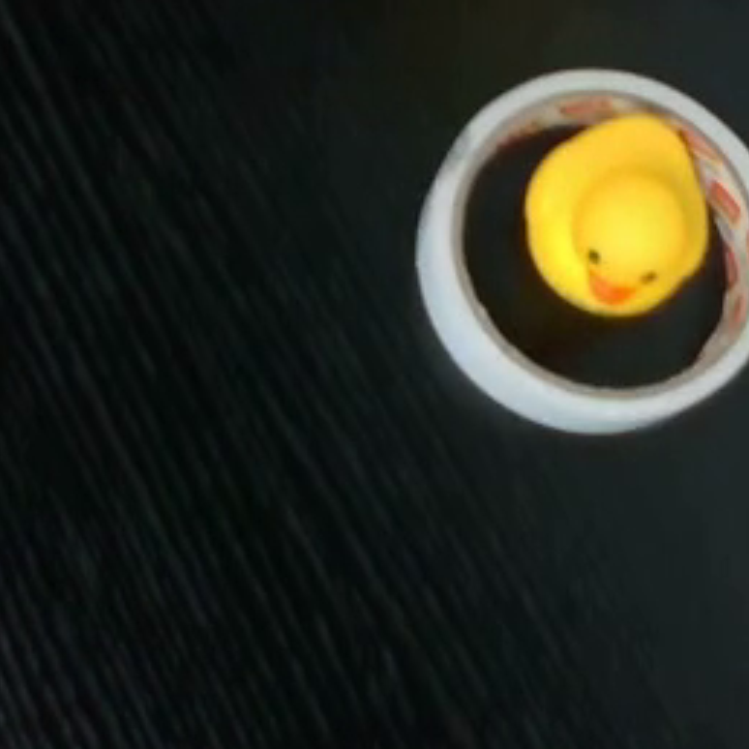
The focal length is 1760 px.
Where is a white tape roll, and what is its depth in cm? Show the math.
Position in the image: (590, 94)
Edge pixels: (599, 71), (599, 431)
Size in pixels = 431 − 71 = 360 px
Actual size ≈ 9.6 cm
Depth = focal length × actual size ÷ size in pixels = 1760 × 9.6 ÷ 360 = 46.9 cm
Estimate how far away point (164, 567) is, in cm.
43.2
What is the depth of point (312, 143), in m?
0.46
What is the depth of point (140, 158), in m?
0.45
